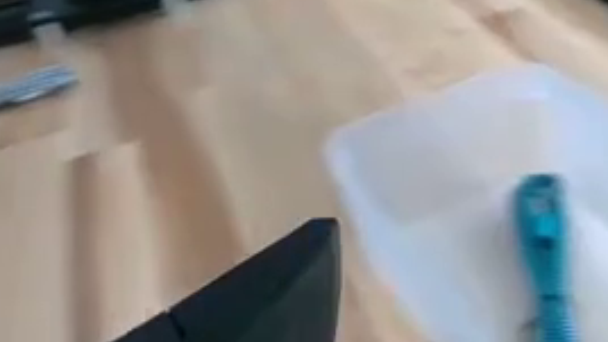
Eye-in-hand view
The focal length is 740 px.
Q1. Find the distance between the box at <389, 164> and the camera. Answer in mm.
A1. 374 millimetres

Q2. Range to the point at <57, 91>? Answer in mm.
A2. 585 millimetres

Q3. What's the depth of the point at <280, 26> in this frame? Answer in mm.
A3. 616 millimetres

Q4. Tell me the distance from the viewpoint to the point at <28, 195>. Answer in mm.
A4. 482 millimetres

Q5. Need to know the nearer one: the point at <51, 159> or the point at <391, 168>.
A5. the point at <391, 168>

